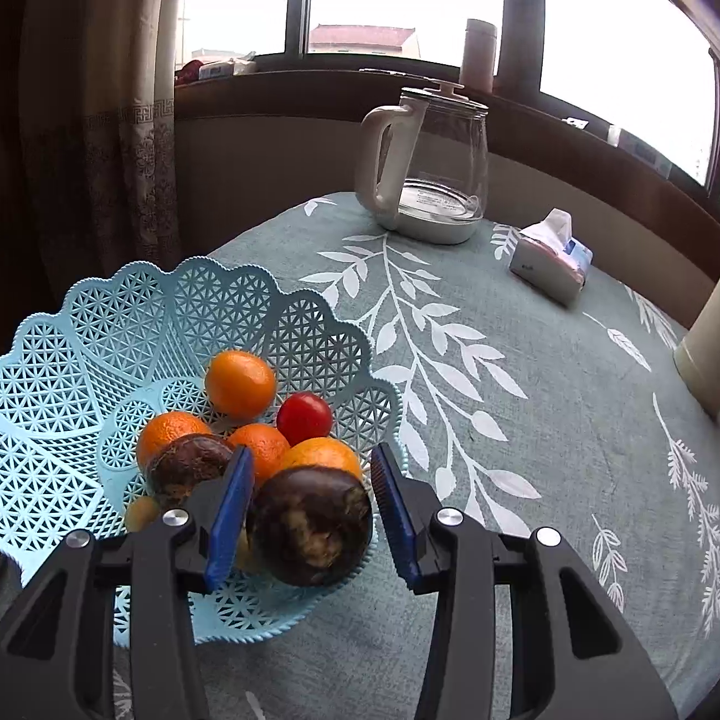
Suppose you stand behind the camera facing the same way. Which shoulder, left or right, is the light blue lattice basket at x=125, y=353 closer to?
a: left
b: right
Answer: a
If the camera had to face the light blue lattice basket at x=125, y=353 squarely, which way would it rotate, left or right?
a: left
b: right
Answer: a
